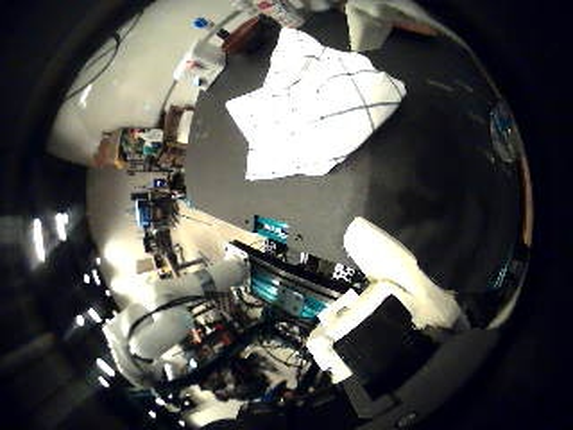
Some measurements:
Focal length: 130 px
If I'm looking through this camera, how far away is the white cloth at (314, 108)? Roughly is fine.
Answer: about 6 inches
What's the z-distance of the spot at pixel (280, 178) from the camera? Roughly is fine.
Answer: about 10 inches
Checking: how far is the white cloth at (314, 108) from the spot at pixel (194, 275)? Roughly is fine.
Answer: about 19 inches
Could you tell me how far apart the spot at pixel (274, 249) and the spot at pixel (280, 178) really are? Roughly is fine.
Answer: about 11 inches
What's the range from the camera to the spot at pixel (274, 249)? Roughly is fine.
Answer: about 18 inches
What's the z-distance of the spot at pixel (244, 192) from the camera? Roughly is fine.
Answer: about 12 inches
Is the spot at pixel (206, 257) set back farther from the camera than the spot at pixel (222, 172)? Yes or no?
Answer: yes
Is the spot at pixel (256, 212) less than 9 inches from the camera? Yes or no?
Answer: no
